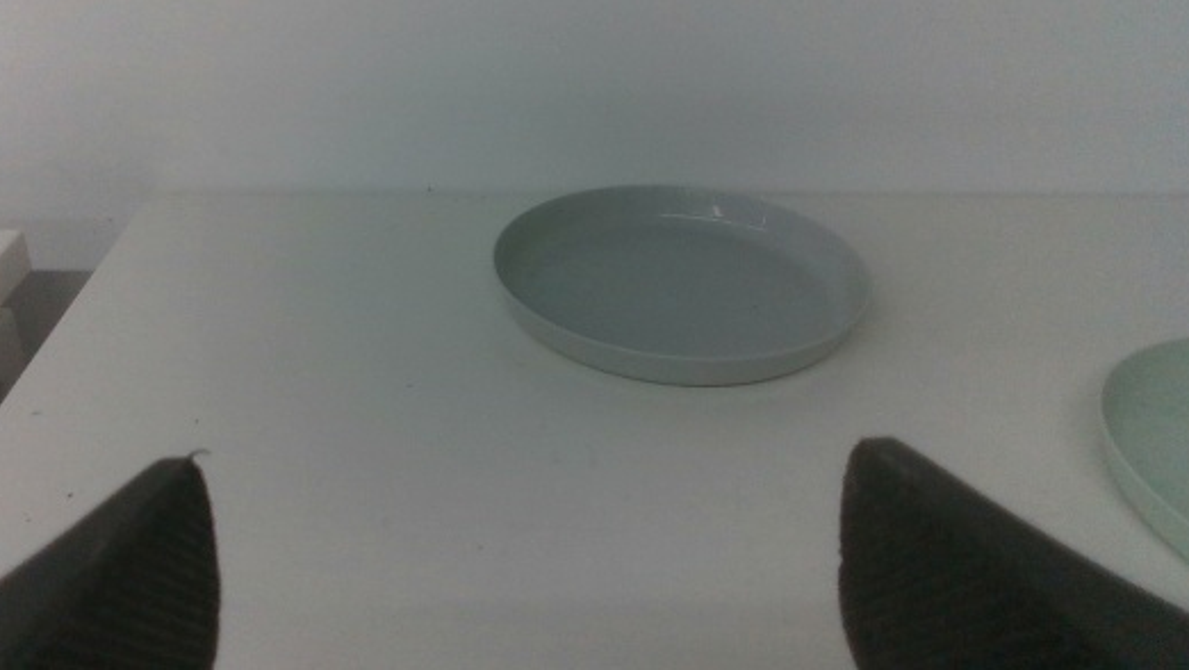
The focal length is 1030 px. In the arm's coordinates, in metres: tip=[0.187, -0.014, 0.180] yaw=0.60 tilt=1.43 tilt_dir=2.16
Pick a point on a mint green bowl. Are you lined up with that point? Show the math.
Mint green bowl: pixel (1167, 452)
Going straight down, the gripper lands: below the picture
Error right in the picture ≈ 0.274 m
Error up in the picture ≈ 0.232 m
Picture right, in the arm's axes = (cos(yaw), sin(yaw)) = (cos(0.60), sin(0.60)) = (0.825, 0.565)
Picture up, in the arm's axes = (-sin(yaw), cos(yaw)) = (-0.565, 0.825)
Move = error right · picture right + error up · picture up = 0.274 · (0.825, 0.565) + 0.232 · (-0.565, 0.825) = (0.095, 0.346) m
Target = tip + move = (0.187, -0.014) + (0.095, 0.346) = (0.282, 0.332) m
Distance to move = √(0.095² + 0.346²) = 0.359 m
Lined up (within 0.02 m)? 0.359 ≥ 0.02, so no
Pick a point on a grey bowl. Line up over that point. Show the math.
Grey bowl: pixel (682, 279)
Going straight down, the gripper lands: below the picture
Error right in the picture ≈ 0.105 m
Error up in the picture ≈ 0.375 m
Picture right, in the arm's axes = (cos(yaw), sin(yaw)) = (cos(0.60), sin(0.60)) = (0.825, 0.565)
Picture up, in the arm's axes = (-sin(yaw), cos(yaw)) = (-0.565, 0.825)
Move = error right · picture right + error up · picture up = 0.105 · (0.825, 0.565) + 0.375 · (-0.565, 0.825) = (-0.125, 0.369) m
Target = tip + move = (0.187, -0.014) + (-0.125, 0.369) = (0.062, 0.355) m
Distance to move = √((-0.125)² + 0.369²) = 0.390 m
Already lined up (within 0.02 m)? 0.390 ≥ 0.02, so no
